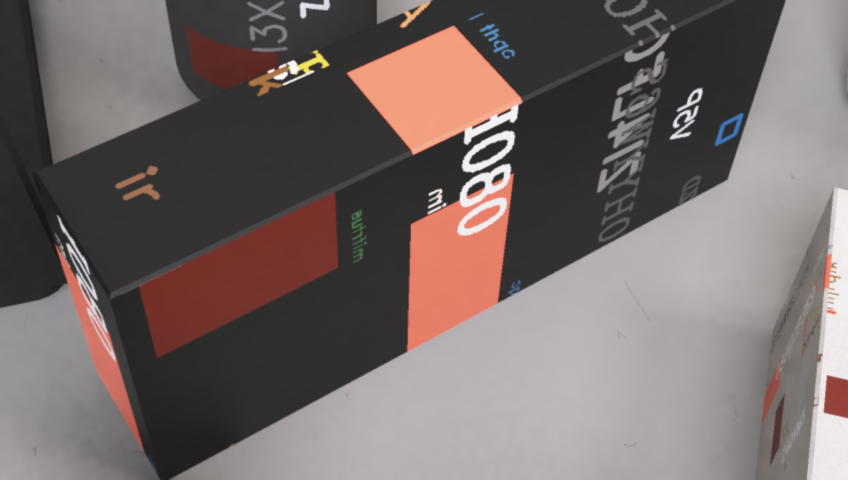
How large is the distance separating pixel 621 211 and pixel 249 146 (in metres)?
0.122

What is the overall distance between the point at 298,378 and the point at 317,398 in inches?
0.59

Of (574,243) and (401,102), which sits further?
(574,243)

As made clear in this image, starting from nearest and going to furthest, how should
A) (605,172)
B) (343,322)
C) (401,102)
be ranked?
1. (401,102)
2. (343,322)
3. (605,172)

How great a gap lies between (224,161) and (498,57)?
68 mm

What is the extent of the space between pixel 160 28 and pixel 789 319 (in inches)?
8.51

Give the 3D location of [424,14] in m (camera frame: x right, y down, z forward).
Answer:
(0.000, -0.053, 0.316)

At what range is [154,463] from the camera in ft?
1.071

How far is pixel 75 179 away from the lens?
0.930 ft

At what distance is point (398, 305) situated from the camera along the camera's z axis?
335 millimetres

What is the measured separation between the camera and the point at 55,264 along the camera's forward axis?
0.342 m

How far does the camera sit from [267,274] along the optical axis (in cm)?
29.2

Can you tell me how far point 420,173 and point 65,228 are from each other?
0.077m

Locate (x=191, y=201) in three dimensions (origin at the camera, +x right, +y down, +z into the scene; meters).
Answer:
(-0.049, -0.008, 0.281)

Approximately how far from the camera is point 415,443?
0.340 m

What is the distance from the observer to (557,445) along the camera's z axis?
34.1 cm

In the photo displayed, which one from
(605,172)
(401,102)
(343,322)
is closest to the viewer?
(401,102)

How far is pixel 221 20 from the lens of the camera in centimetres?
36.6

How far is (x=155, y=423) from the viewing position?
1.014 ft

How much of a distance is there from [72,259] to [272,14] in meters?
0.103

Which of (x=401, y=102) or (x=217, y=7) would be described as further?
(x=217, y=7)

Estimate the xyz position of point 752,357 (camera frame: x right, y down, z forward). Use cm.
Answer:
(8.8, 3.1, 35.8)

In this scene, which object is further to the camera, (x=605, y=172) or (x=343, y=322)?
(x=605, y=172)
